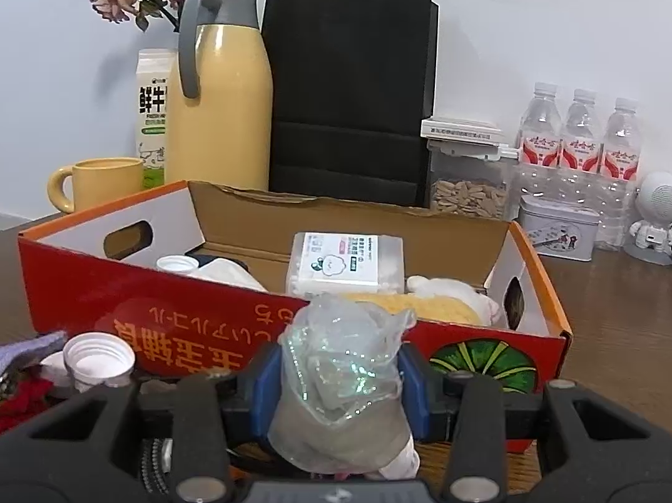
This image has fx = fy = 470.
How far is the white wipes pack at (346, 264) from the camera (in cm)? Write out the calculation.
Actual size ≈ 8.2 cm
Endpoints: (289, 264), (403, 264)
Size in pixels = 403 - 289 = 114 px
Depth = focal length * actual size / size in pixels = 470 * 8.2 / 114 = 33.8 cm
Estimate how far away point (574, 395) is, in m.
0.08
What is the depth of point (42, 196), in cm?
98.9
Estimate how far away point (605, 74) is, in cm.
58.6
